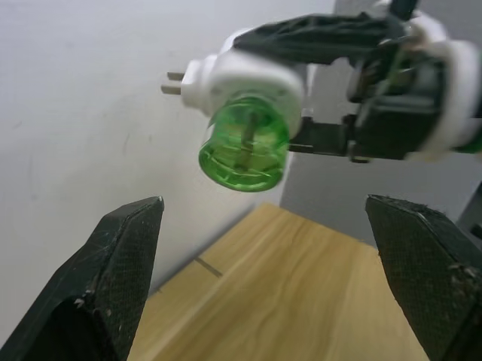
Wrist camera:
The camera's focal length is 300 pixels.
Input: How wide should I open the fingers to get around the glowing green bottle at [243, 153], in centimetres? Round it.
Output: 3
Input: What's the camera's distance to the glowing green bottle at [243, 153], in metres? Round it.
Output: 0.12
